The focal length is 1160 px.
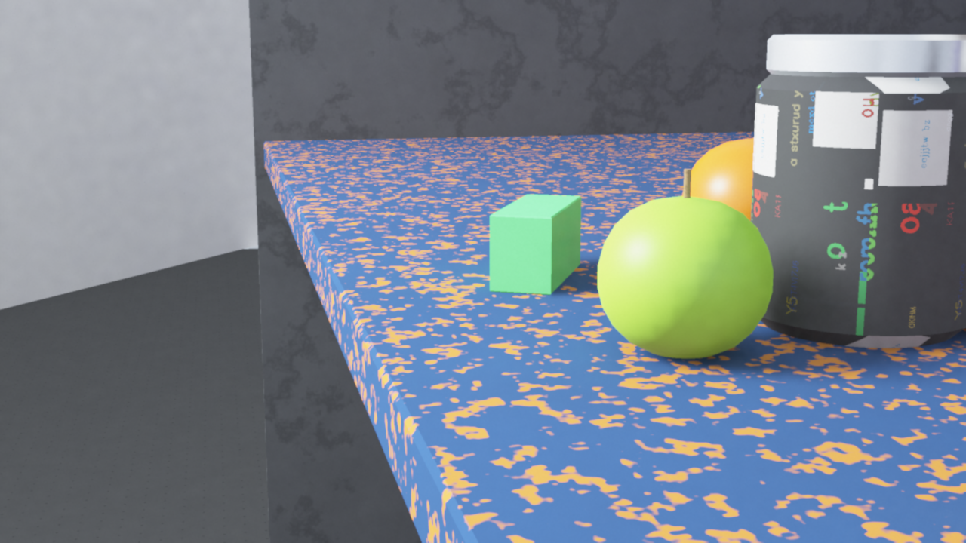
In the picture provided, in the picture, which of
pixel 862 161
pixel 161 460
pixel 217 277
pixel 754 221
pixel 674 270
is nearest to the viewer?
pixel 674 270

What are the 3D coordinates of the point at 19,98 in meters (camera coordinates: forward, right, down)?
(3.776, -1.504, -0.562)

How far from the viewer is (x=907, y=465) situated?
310 mm

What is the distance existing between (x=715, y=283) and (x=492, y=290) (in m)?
0.156

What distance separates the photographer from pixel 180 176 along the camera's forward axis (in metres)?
4.497

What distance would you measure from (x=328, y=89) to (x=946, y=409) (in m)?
1.030

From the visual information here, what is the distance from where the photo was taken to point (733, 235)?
391mm

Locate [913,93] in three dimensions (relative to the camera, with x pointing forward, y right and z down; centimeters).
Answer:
(40.4, 15.0, -6.2)

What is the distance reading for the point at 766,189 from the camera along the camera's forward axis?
0.442 m

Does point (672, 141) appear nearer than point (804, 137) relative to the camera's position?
No

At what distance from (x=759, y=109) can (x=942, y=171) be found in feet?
0.234

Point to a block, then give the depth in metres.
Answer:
(534, 243), 0.514 metres

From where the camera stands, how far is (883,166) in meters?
0.410

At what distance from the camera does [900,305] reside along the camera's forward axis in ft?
1.375

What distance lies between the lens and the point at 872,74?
40.9 cm

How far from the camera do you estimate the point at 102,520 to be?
2.122 m

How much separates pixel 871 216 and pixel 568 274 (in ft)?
0.568

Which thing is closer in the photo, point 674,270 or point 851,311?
point 674,270
